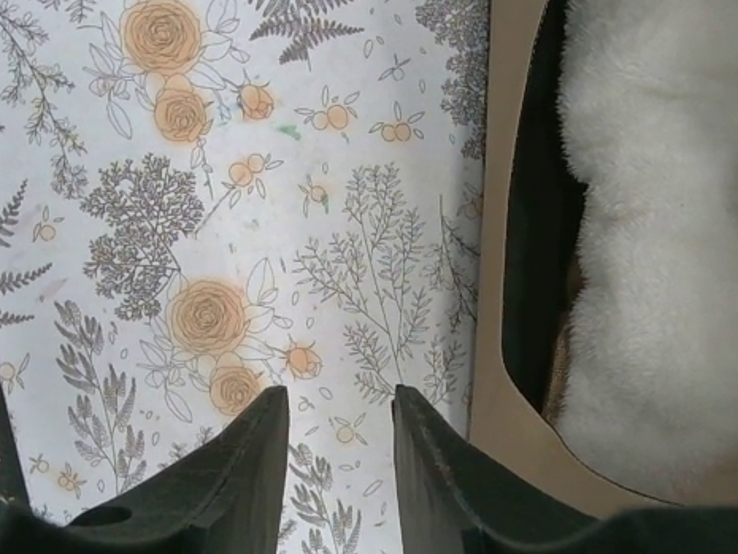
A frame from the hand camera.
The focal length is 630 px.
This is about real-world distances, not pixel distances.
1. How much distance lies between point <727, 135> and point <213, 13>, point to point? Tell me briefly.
Straight line: 25.3cm.
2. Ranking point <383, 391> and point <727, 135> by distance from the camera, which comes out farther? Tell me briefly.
My answer is point <383, 391>.
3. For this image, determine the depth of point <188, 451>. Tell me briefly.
About 32.2cm.
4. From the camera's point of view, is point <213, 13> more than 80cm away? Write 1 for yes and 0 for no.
0
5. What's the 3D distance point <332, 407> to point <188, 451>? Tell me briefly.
My estimate is 8.1cm.
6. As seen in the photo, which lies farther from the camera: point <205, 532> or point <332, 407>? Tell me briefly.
It's point <332, 407>.
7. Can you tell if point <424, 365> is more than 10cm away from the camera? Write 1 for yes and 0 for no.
1
